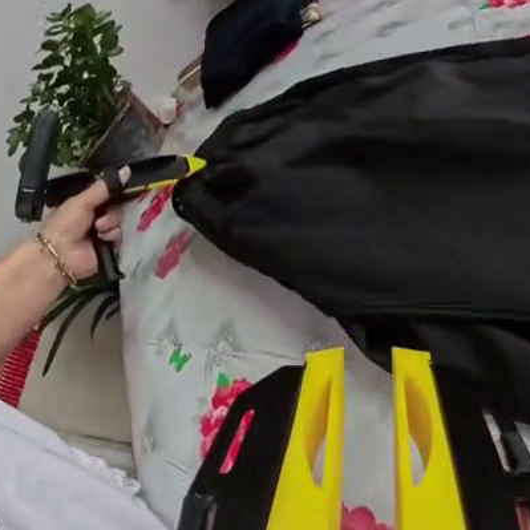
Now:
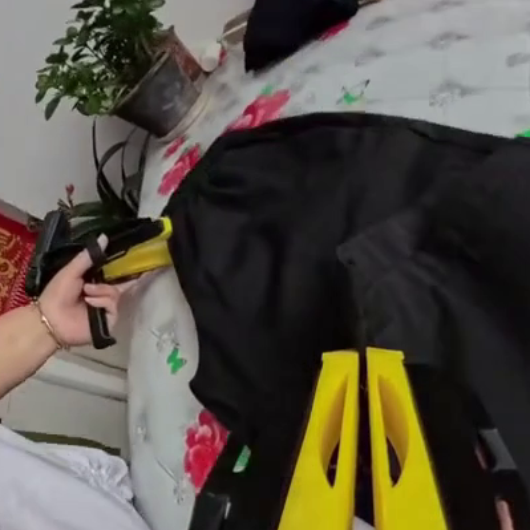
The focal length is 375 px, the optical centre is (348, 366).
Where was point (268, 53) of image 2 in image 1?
[226, 85]
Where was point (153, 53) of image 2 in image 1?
[116, 103]
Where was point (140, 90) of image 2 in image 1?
[108, 138]
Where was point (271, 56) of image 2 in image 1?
[229, 88]
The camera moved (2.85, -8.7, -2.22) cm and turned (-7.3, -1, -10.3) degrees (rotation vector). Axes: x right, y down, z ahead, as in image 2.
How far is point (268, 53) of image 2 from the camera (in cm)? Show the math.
In image 1: (226, 85)
Lens distortion: too large to triangulate
Depth ≈ 59.5 cm
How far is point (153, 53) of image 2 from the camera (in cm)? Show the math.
In image 1: (116, 103)
Lens distortion: too large to triangulate
Depth ≈ 62.2 cm
